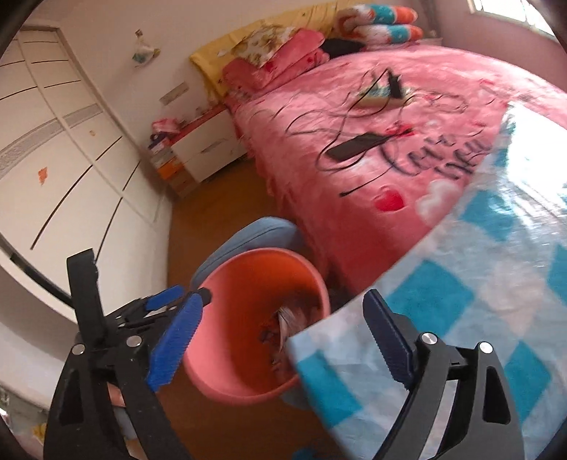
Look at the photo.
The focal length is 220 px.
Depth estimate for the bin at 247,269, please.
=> 0.344 meters.
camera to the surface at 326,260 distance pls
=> 0.450 meters.
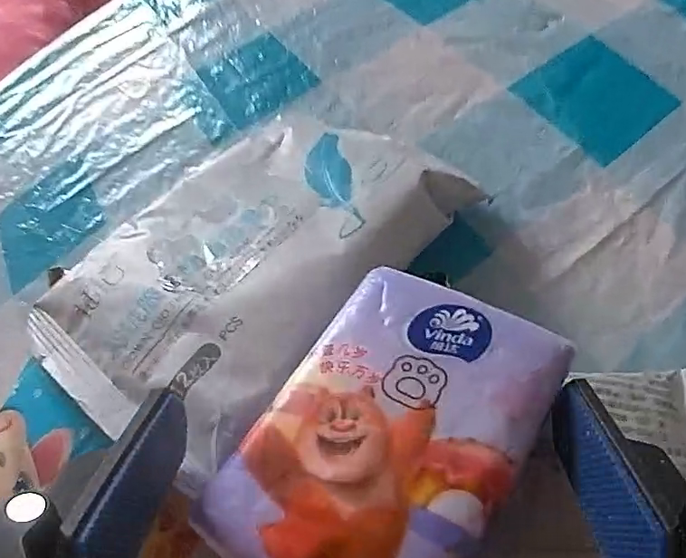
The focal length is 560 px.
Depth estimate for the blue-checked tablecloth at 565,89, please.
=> 0.211 meters.
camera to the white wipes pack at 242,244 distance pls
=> 0.160 meters.
